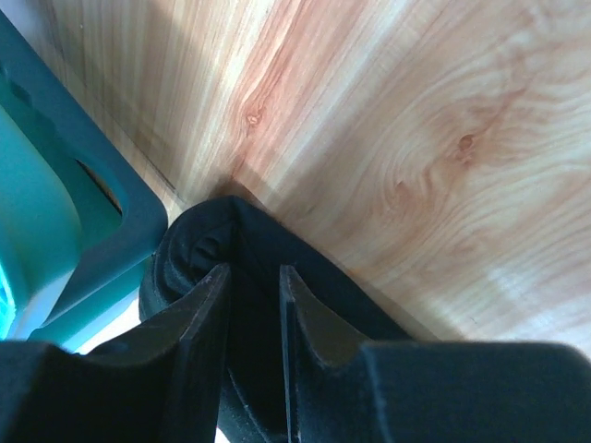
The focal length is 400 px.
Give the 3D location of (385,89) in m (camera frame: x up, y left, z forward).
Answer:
(0.033, -0.023, 0.102)

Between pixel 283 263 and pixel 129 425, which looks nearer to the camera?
pixel 129 425

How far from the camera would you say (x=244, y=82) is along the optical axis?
130mm

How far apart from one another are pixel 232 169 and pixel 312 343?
10.0 cm

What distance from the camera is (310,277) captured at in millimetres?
149

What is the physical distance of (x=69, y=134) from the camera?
0.547 ft

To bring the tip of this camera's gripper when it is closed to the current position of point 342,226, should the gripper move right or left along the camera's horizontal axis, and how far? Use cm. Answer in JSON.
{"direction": "right", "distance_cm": 3.1}

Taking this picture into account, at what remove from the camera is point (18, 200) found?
0.095m

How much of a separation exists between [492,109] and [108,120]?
0.187 m

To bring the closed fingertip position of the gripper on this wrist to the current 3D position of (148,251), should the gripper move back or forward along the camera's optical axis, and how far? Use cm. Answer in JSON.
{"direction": "forward", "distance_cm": 2.4}

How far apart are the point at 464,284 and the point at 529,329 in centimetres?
2.0

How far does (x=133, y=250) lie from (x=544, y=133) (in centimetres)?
14.8

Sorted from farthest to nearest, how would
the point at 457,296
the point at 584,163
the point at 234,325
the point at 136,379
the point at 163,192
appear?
the point at 163,192, the point at 234,325, the point at 457,296, the point at 584,163, the point at 136,379

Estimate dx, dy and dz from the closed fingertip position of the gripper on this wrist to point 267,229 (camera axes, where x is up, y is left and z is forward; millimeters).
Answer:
(16, -4, 5)

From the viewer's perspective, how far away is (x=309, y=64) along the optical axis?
11.1 centimetres

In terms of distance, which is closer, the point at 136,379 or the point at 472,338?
the point at 136,379

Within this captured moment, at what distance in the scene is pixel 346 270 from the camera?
149 millimetres

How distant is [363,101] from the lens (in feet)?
0.352

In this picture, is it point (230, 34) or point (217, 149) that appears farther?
point (217, 149)

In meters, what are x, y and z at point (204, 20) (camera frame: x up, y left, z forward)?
(0.065, 0.030, 0.126)

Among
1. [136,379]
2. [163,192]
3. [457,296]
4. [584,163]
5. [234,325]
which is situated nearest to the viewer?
[136,379]

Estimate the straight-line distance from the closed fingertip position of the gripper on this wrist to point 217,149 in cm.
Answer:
5.2

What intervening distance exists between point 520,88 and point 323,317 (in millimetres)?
64

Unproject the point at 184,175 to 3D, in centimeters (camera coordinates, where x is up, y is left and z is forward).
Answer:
(2.2, 5.3, 18.6)

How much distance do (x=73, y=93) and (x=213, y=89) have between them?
124 millimetres

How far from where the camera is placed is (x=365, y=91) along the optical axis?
10.6 centimetres

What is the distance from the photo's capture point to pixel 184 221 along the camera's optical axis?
0.156 metres
